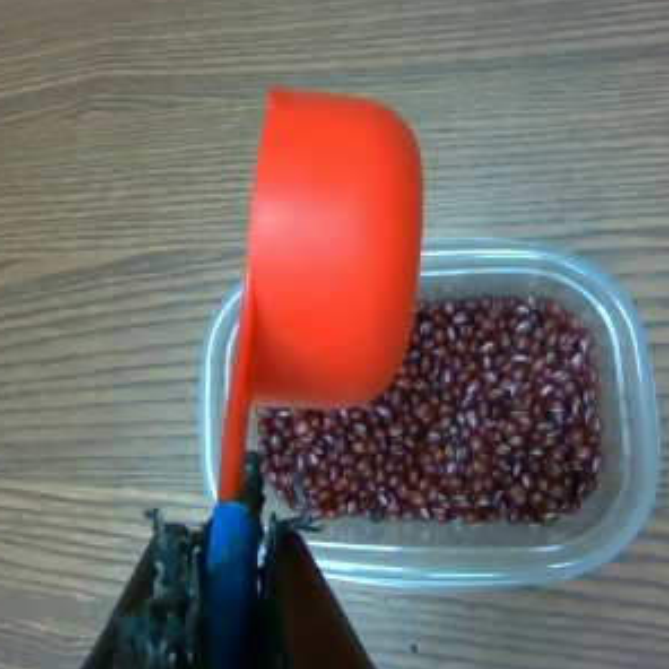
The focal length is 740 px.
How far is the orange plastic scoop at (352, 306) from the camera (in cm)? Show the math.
Real span ≈ 3.0 cm
Endpoints: (245, 293), (413, 314)
Apparent span = √((413 - 245)² + (314 - 293)²) = 169 px
Depth = focal length · real span / apparent span = 740 · 3.0 / 169 = 13.1 cm
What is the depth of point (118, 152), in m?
0.396
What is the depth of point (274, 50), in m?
0.380
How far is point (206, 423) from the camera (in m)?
0.279
